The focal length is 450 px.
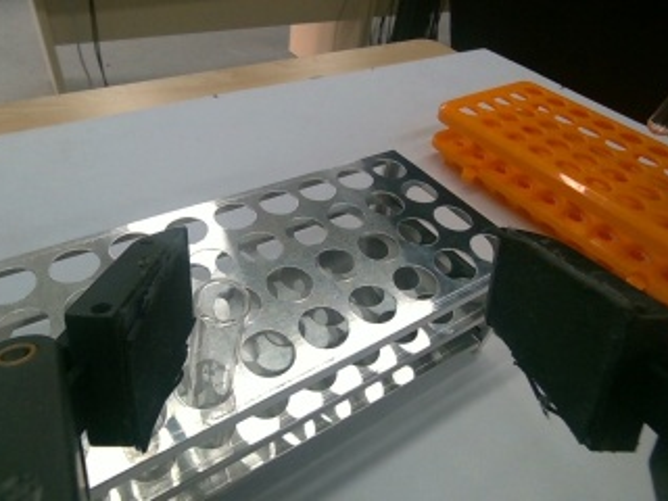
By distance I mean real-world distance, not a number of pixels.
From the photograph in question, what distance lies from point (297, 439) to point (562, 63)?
124.7 cm

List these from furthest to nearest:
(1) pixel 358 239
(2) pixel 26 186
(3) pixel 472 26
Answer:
(3) pixel 472 26 > (2) pixel 26 186 > (1) pixel 358 239

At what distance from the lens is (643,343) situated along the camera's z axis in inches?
2.87

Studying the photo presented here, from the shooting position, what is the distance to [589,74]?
3.592 ft

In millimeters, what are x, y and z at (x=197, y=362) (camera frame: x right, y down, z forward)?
(-45, 37, 145)

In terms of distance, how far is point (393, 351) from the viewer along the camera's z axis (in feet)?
0.653

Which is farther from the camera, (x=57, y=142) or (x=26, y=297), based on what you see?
(x=57, y=142)

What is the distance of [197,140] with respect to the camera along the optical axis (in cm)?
37.4

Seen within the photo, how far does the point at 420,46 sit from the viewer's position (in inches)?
26.06

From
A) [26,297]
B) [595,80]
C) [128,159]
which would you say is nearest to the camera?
[26,297]

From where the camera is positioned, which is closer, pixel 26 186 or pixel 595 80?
pixel 26 186

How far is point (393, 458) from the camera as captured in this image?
0.674 ft

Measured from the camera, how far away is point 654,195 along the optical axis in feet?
1.044

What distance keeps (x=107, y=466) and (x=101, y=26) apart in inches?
57.89

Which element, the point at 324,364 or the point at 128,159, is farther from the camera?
the point at 128,159

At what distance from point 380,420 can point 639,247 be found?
0.209 meters

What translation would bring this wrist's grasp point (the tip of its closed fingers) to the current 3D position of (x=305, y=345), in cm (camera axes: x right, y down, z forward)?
(-1.0, 2.6, 4.4)

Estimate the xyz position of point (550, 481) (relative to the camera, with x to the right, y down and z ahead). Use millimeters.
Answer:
(96, 103, 210)

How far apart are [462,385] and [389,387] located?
0.152ft

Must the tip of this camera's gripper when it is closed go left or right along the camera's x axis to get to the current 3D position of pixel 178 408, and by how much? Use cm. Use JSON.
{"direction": "left", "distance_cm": 4.7}

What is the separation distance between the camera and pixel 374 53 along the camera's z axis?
61.8 cm

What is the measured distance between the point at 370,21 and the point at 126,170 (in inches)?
64.92

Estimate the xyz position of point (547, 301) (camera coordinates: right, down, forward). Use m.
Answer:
(0.040, 0.010, 0.088)

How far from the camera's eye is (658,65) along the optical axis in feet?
3.173

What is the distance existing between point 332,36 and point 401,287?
1794mm

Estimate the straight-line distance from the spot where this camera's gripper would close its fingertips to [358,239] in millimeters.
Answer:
89

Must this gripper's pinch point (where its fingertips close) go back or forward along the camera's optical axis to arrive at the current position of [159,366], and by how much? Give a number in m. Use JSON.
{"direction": "back", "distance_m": 0.033}
